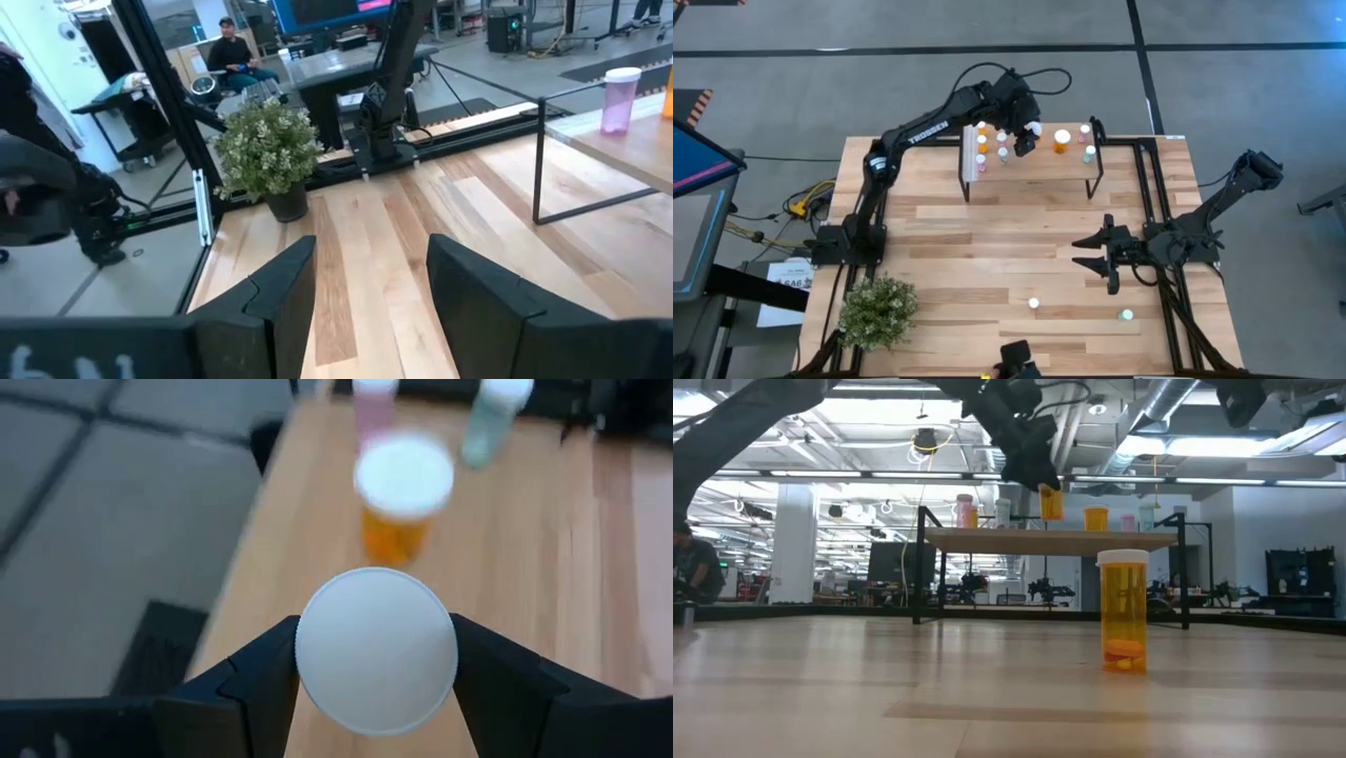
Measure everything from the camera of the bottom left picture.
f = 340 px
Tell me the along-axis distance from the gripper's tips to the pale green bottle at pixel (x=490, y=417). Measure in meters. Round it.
Counting only the direction the gripper points, the pale green bottle at pixel (x=490, y=417) is ahead of the jaw tips by 0.12 meters.
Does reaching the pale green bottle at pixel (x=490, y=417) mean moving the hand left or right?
Relative to my fingers, the pale green bottle at pixel (x=490, y=417) is on my right.
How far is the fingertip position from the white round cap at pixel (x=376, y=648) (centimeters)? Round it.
The separation between the fingertips and the white round cap at pixel (x=376, y=648) measures 2 centimeters.
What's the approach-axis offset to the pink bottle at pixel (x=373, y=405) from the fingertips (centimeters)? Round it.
The forward offset of the pink bottle at pixel (x=373, y=405) from the gripper's fingertips along the approach axis is 12 centimeters.
